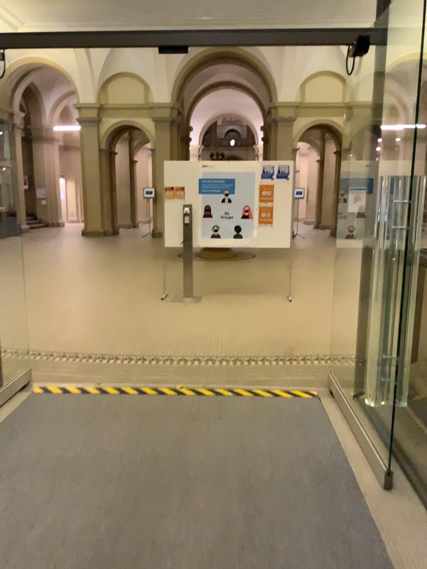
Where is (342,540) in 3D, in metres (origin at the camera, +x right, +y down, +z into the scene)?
(0.55, 1.11, 1.99)

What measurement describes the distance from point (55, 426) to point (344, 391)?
2059mm

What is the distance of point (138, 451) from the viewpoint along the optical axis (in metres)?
2.71

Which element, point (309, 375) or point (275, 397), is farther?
point (309, 375)

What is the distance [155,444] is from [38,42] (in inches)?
106

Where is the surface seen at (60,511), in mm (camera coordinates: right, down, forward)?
(-704, 1076, 2176)

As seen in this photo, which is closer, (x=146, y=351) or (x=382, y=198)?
(x=382, y=198)

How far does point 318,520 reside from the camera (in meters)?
2.12

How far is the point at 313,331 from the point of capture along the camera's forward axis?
499 cm

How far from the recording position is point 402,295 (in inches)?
88.5

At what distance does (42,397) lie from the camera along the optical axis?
342 cm

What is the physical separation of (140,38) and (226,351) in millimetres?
2735

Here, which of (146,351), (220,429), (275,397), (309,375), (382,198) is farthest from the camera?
(146,351)

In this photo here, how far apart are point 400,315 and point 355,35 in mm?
1901

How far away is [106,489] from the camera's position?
2.34 m

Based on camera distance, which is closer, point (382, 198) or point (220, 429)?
point (382, 198)

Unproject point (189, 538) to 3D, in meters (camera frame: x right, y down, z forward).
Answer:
(-0.10, 1.11, 2.01)

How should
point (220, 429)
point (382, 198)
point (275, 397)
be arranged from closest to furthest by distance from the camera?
point (382, 198) → point (220, 429) → point (275, 397)

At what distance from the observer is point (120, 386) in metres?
3.64

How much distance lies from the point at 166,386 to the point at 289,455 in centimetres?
127

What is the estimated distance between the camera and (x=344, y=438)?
9.34 feet

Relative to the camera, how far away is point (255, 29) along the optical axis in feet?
9.95

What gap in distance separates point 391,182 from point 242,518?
166 cm
